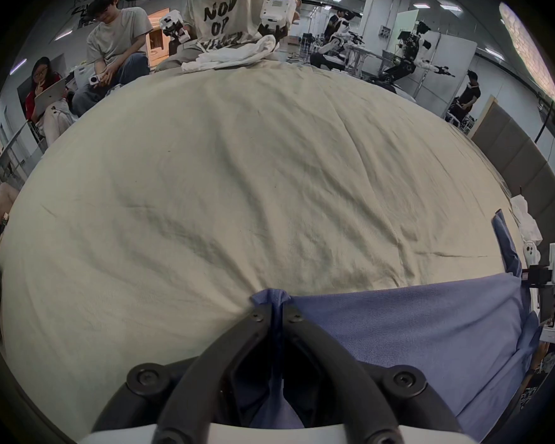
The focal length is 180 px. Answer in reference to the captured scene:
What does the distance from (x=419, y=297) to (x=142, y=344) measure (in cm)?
21.6

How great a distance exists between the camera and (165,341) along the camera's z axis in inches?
3.10

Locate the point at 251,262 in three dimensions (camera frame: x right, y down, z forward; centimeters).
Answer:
(-1.7, 2.6, 11.3)

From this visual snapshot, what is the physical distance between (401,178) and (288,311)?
0.202 meters

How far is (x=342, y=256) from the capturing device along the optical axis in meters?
0.121

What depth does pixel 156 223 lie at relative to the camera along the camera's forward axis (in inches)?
4.71

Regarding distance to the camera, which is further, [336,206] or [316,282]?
[336,206]

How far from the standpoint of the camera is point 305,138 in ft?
0.638

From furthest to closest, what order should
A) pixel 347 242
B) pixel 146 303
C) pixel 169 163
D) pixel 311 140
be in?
pixel 311 140 > pixel 169 163 > pixel 347 242 > pixel 146 303

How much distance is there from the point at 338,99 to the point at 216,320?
412 millimetres

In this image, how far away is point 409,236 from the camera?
13.8cm

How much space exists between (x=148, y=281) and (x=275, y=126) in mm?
209

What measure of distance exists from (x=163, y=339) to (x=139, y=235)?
0.080 metres

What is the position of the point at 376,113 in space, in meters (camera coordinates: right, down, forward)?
(0.203, -0.226, 0.289)

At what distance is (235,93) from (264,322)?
1.154ft

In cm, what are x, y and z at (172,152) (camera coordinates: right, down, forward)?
(-11.5, -7.6, 16.5)

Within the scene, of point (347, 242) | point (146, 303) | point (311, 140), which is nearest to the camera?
point (146, 303)

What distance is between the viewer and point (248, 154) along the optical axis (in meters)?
0.169

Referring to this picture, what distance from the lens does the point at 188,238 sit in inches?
4.60

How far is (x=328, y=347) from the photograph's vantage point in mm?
61

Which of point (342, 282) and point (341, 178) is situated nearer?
point (342, 282)

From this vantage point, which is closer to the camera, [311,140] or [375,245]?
[375,245]

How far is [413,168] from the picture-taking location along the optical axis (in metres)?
0.202
